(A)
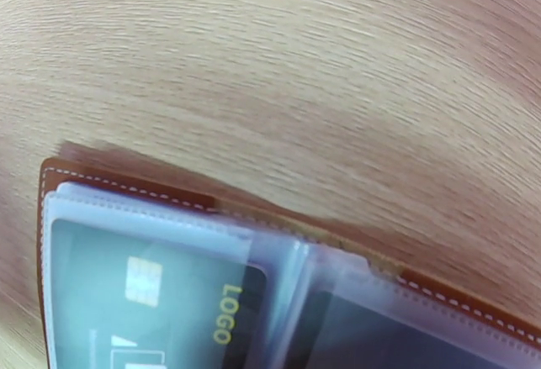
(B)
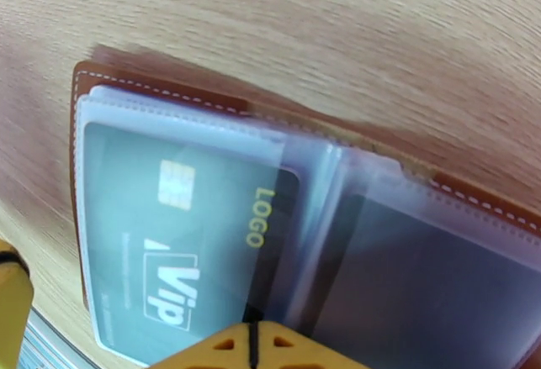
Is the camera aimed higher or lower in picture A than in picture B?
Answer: higher
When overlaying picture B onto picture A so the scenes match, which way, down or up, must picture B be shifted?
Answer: down
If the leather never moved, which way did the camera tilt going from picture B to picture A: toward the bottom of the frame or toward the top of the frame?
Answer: toward the top of the frame
